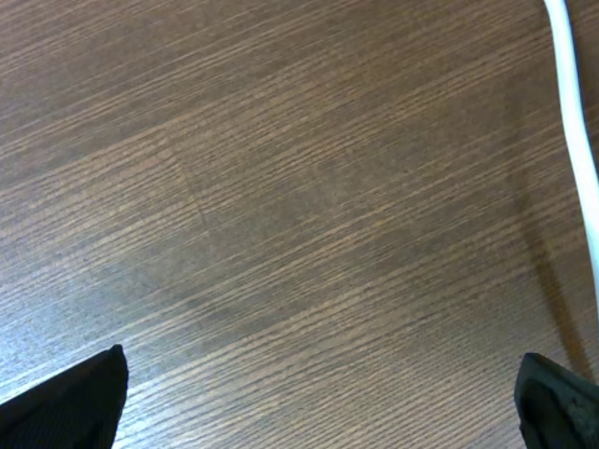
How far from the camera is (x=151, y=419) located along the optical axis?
0.186 meters

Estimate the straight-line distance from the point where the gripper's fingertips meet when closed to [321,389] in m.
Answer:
0.093

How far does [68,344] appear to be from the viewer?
0.197 m

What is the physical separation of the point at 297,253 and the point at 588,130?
0.151 metres

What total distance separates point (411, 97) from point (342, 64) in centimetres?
3.9

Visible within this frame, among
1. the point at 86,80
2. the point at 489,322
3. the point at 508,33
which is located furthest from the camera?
the point at 86,80

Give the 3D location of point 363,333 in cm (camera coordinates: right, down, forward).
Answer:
(2.9, 4.9, 18.2)

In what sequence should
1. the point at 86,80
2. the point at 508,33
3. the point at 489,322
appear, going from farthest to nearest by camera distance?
the point at 86,80 > the point at 508,33 > the point at 489,322

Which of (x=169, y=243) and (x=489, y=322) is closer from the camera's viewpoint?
(x=489, y=322)

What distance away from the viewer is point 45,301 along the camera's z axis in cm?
20.2

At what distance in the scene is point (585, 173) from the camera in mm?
180

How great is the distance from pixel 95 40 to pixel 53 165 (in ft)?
0.237

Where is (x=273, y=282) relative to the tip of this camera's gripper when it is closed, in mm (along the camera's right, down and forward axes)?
(-17, -7, 97)

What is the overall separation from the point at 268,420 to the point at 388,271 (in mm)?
86

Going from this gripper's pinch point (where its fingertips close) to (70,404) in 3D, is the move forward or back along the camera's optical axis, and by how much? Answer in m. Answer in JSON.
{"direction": "back", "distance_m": 0.018}

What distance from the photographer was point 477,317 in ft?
0.582

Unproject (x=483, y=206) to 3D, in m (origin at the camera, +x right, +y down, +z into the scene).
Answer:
(0.087, -0.009, 0.187)

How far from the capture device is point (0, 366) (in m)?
0.199

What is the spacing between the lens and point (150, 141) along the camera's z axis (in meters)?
0.211

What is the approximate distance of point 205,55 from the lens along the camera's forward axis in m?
0.216

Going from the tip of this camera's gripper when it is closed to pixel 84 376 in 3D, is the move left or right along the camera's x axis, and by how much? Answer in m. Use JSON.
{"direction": "left", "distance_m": 0.047}

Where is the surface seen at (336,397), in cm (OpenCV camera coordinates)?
(1.7, 7.6, 17.8)

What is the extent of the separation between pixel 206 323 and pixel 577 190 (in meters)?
0.184

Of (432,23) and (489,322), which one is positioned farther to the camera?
(432,23)

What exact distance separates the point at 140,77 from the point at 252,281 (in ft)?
0.407

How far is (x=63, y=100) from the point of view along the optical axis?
221mm

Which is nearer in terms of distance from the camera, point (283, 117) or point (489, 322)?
point (489, 322)
